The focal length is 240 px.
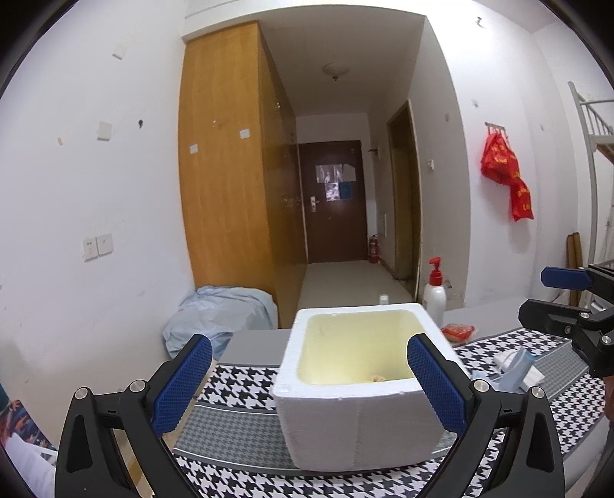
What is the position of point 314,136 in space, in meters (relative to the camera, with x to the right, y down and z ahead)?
(0.087, -2.169, 3.535)

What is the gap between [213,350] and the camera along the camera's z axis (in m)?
1.051

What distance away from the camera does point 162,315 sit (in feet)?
3.704

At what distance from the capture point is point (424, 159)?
174.1cm

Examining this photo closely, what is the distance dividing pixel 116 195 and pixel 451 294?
85.59 inches

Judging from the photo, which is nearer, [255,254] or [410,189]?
[255,254]

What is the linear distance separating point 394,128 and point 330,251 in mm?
2285

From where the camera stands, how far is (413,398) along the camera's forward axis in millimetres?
172

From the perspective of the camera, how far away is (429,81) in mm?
1229

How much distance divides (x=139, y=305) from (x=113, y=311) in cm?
18.4

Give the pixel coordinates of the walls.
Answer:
(96, 191)

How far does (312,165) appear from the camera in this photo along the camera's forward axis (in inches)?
144.25

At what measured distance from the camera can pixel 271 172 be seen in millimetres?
1526

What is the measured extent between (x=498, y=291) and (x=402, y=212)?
5.410 ft

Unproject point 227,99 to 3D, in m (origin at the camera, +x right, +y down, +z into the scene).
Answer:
(-0.527, -1.089, 1.185)

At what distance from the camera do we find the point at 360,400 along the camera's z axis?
17.1cm

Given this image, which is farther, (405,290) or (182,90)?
(405,290)

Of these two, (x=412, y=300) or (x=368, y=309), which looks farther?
(x=412, y=300)
